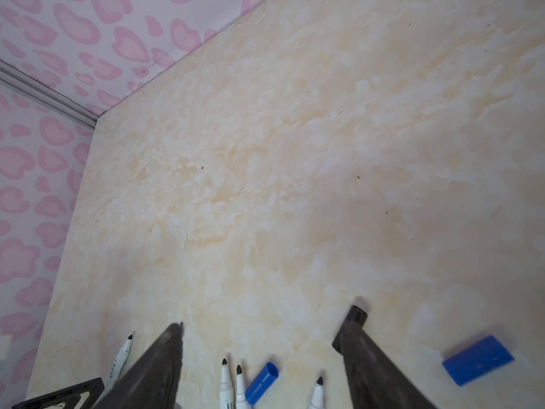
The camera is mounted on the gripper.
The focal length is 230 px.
Looking at point 354,241 and point 36,189, the camera sits closer to point 354,241.
Looking at point 205,226 and point 61,95, the camera sits closer to point 205,226.
Looking at point 394,228 and point 294,269, the camera sits closer to point 394,228.
